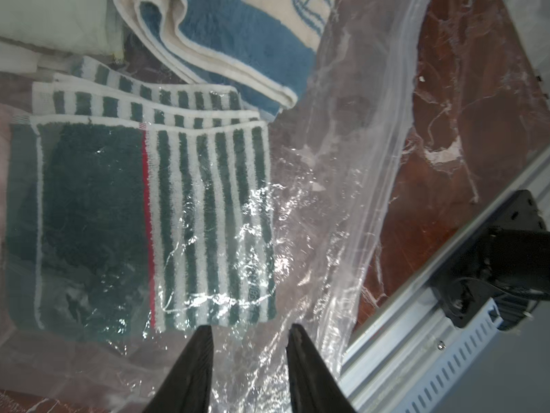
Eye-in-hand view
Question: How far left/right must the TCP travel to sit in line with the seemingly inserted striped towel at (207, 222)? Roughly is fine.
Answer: Just about 0.03 meters left.

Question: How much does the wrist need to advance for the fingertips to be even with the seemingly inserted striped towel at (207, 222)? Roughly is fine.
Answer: Approximately 0.08 meters.

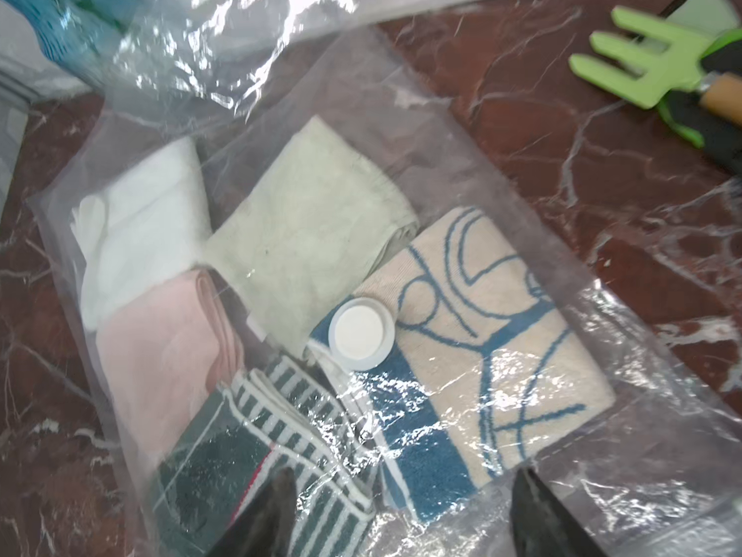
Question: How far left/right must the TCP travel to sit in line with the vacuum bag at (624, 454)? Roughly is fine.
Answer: Just about 0.17 meters right.

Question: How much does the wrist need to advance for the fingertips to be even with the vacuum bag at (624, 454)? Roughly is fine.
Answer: Approximately 0.12 meters.

